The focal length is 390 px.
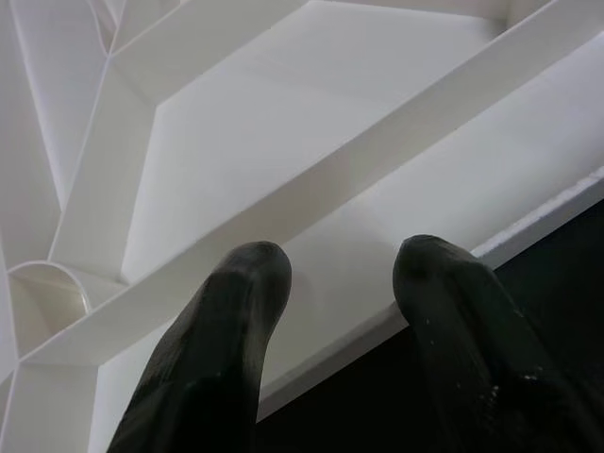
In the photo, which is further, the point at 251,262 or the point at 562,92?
the point at 562,92

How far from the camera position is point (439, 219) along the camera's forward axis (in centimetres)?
12.5

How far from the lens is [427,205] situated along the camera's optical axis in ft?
0.425

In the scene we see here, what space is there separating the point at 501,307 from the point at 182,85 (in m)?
0.229

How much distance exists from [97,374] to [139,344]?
22 millimetres

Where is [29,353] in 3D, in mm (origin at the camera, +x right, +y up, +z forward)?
(-93, -43, 128)

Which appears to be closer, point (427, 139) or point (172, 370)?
point (172, 370)

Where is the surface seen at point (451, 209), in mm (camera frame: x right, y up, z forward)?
(48, 5, 126)

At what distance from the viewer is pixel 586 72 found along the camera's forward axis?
0.121 m

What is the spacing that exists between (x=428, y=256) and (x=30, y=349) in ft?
0.457

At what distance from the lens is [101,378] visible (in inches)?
5.80

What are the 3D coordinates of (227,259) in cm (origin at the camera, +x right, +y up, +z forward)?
(-1.7, -0.7, 8.4)

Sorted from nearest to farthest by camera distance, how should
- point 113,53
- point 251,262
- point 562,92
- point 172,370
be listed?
point 172,370, point 251,262, point 562,92, point 113,53

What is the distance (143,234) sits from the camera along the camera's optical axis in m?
0.190

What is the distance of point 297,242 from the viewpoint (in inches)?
5.48

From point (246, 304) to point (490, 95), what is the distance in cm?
11.2

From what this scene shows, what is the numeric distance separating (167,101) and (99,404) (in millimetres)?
175

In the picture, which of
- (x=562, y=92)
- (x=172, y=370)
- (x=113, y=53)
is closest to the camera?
(x=172, y=370)

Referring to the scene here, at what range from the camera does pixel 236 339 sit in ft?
0.204

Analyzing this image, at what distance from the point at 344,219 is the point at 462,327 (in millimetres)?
77

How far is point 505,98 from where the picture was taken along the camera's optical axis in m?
0.134

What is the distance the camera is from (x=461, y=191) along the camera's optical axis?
128mm

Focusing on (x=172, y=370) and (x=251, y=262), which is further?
(x=251, y=262)
